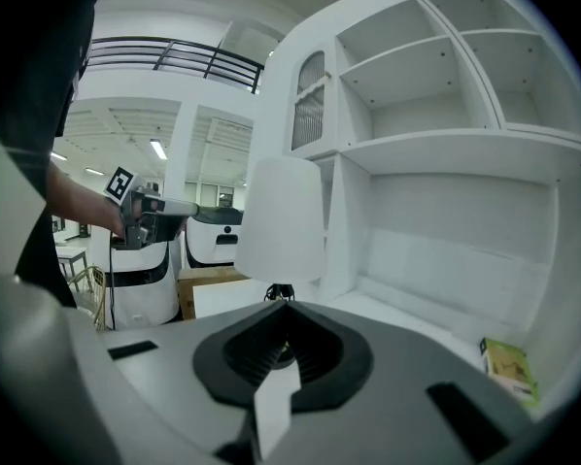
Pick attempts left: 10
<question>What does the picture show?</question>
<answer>A wide-angle indoor view with a white lamp in front of a white shelving unit, and a person's arm holding a gripper device on the left.</answer>
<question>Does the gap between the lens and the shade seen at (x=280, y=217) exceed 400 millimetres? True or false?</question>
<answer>false</answer>
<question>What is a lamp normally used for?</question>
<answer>Giving light</answer>
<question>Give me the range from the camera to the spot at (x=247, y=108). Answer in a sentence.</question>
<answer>The spot at (x=247, y=108) sits about 1626 millimetres away.</answer>
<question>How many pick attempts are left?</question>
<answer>10 attempts</answer>
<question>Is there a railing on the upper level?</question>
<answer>Yes, a dark one</answer>
